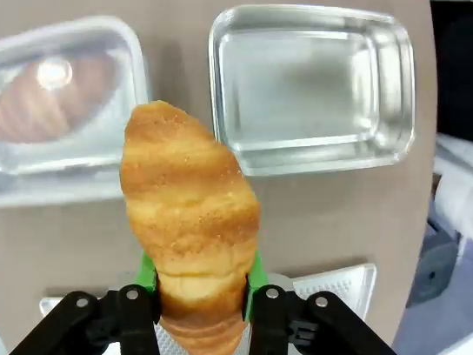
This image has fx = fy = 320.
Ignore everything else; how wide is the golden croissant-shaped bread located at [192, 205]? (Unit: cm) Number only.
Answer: 4.6
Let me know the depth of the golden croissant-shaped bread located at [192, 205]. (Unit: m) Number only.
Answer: 0.107
